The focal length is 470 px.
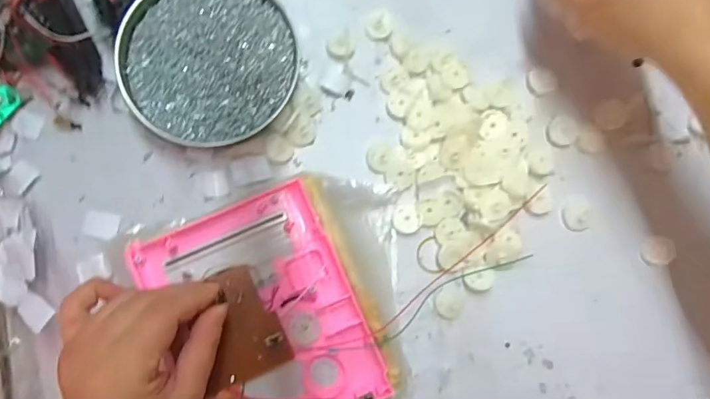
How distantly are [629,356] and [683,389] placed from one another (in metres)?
0.045

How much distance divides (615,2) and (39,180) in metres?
0.418

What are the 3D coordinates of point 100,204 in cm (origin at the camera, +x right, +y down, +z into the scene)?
(-20.0, 0.3, 35.2)

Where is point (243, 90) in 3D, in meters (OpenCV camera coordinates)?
(-0.089, -0.086, 0.370)

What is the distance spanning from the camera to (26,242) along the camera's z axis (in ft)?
1.039

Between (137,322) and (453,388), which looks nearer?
(137,322)

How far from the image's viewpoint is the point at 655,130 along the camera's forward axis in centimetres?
41.1

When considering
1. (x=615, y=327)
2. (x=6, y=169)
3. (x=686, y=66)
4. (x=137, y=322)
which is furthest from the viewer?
(x=615, y=327)

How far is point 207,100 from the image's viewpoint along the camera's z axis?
0.369 m

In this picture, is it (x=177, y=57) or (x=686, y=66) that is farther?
(x=177, y=57)

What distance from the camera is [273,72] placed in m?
0.363

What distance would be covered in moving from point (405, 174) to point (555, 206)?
0.122 m

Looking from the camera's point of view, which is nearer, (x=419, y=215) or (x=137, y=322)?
(x=137, y=322)

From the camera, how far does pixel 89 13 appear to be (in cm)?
36.1

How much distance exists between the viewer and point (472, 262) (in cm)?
37.9

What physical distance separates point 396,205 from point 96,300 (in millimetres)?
225

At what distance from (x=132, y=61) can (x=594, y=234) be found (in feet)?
1.271

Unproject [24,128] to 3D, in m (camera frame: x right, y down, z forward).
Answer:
(-0.259, -0.056, 0.348)

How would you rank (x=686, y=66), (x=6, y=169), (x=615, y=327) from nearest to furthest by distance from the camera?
(x=686, y=66) < (x=6, y=169) < (x=615, y=327)

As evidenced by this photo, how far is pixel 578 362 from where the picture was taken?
38.3 centimetres

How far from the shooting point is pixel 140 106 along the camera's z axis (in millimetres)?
353

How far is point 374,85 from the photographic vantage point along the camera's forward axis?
392 mm

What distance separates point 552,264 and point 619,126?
0.400 ft
